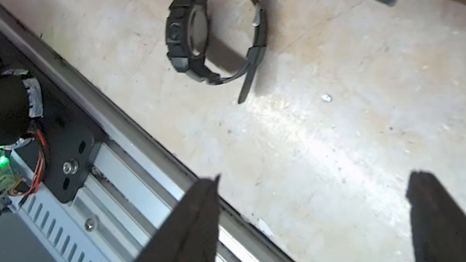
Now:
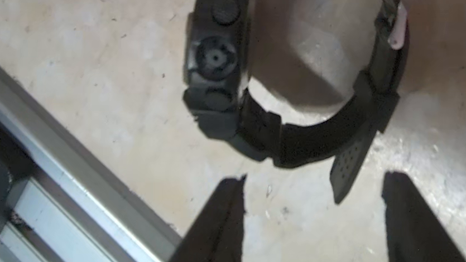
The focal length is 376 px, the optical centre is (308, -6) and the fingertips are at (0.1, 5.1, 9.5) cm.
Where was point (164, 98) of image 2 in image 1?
[169, 82]
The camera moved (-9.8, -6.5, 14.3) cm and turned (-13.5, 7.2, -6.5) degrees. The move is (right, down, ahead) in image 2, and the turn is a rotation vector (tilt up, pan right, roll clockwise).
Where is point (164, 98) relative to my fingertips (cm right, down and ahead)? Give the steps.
Same point in image 1: (169, 82)
Lens distortion: small
With the camera's turn undone = (169, 82) rotated by (13.5, -7.2, 6.5) degrees = (112, -25)
Disparity in y = -25 - 98 = -123 px
Pixels from centre = -25 - (-6) = -19 px
Depth = (focal length * move down - pixels from centre * move ahead) / disparity = (376 * (-6.5) - (-19) * 14.3) / (-123) = (-2444 - (-271.7)) / (-123) = -2172.3 / (-123) = 17.7 cm
Right of the camera ≈ -6.8 cm
Down from the camera ≈ 4.6 cm
From the fingertips = (right, down, depth) - fingertips = (-6.8, 4.6, 17.7) - (0.1, 5.1, 9.5) = (-6.9, -0.5, 8.2) cm
If I closed now, would that point be between the fingertips? no
